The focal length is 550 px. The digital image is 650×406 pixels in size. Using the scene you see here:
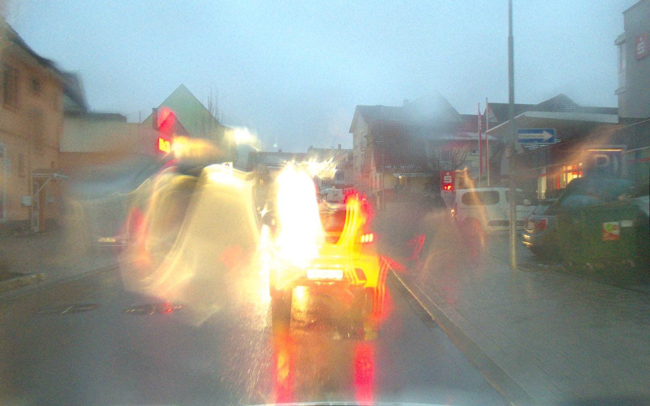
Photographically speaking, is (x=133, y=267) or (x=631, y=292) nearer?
(x=631, y=292)

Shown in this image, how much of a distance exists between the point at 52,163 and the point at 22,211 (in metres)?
4.77

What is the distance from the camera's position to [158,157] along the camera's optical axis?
29994 mm

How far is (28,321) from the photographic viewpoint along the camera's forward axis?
7086mm

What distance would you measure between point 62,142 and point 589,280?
24.4 metres

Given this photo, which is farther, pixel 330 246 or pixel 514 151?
pixel 514 151

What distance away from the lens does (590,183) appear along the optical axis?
33.6 ft

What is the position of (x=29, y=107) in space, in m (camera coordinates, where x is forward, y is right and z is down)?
(22.79, -12.52, -3.65)

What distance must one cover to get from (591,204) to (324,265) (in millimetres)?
5507

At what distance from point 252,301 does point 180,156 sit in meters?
28.7

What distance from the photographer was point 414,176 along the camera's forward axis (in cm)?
5354

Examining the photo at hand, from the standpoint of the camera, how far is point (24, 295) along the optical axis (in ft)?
30.2

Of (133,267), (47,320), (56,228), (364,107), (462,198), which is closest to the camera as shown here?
(47,320)

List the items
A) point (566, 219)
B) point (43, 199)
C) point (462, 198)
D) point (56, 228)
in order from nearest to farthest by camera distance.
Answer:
point (566, 219)
point (462, 198)
point (43, 199)
point (56, 228)

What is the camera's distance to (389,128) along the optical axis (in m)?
56.5

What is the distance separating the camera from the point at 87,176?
26859 millimetres

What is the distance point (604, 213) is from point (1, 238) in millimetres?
19764

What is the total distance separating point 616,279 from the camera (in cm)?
953

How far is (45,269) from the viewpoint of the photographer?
1206 cm

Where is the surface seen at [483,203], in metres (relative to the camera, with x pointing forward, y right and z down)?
(20.40, 5.71, 0.14)

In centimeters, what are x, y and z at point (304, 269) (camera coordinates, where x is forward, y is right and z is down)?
(760, -37, 93)

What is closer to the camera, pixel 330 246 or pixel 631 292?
pixel 330 246

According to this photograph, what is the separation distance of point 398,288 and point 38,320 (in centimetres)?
551
